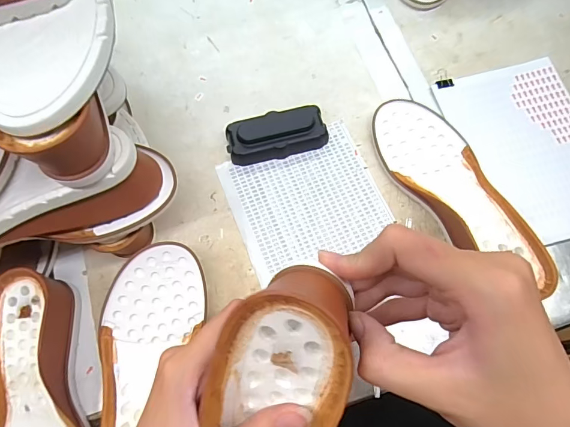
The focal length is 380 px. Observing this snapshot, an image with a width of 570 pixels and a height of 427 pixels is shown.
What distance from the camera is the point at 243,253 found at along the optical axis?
39.4cm

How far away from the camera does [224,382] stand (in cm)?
18.3

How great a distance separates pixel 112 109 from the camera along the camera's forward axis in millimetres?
303

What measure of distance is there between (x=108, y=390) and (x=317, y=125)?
1.059ft

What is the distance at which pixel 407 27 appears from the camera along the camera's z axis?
1.603ft

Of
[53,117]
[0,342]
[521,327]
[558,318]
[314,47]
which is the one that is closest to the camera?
[521,327]

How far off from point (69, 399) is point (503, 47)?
608 mm

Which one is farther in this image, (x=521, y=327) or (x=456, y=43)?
(x=456, y=43)

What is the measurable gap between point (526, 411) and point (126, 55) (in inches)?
20.23

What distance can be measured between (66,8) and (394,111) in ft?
1.055

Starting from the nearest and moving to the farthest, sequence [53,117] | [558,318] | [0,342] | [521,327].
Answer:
[521,327] → [53,117] → [0,342] → [558,318]

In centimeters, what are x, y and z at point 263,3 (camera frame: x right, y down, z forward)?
(-2.8, -27.5, 50.3)

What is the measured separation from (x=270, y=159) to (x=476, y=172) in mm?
218

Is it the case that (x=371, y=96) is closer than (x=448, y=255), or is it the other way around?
(x=448, y=255)

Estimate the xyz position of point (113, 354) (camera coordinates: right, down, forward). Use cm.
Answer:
(-15.0, 12.4, 33.6)

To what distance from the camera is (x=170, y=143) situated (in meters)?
0.436

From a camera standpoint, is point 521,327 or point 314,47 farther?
point 314,47

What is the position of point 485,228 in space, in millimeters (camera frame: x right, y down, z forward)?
(185, 14, 354)

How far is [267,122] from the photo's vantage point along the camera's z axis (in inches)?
16.40

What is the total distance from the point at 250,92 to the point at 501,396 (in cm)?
39.5

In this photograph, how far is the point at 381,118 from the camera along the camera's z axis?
0.426 meters

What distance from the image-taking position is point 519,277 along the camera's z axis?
0.513 feet

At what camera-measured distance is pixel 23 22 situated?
9.36 inches
